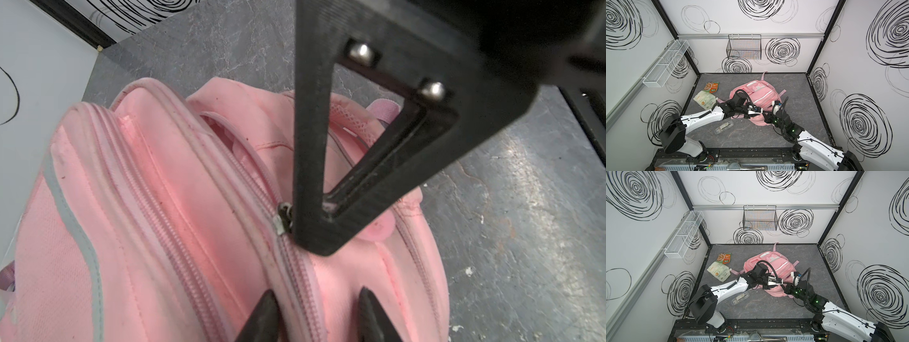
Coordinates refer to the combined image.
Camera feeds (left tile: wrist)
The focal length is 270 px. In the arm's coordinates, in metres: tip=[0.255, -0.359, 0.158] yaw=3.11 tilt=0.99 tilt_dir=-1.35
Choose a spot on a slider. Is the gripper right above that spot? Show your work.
Slider: at (283, 220)
Where the gripper would land: (317, 303)
Offset right in the picture: about -0.010 m
Offset up in the picture: about 0.026 m
Picture right, in the arm's axes = (cos(yaw), sin(yaw)) = (cos(3.11), sin(3.11)) = (-1.000, 0.032)
Picture up, in the arm's axes = (-sin(yaw), cos(yaw)) = (-0.032, -1.000)
Move = offset right * picture right + offset up * picture up = -0.010 * (-1.000, 0.032) + 0.026 * (-0.032, -1.000) = (0.009, -0.026) m
Target = tip + move = (0.255, -0.359) + (0.009, -0.026) = (0.264, -0.385) m
Distance to move = sqrt(0.009^2 + (-0.026)^2) = 0.028 m
Lined up (within 0.02 m)? 0.028 >= 0.02, so no
